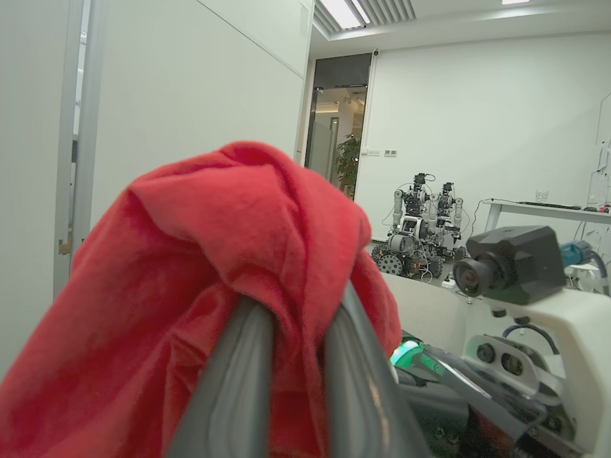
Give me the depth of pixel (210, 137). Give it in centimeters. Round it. Approx. 108 centimeters.
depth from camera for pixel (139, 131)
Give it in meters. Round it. Approx. 0.83 meters.
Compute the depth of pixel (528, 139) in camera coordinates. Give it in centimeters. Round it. Approx. 337 centimeters.
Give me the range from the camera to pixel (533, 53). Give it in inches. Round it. Approx. 129 inches.
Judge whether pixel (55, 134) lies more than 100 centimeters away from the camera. No.
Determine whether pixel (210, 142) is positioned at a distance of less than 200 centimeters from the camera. Yes.
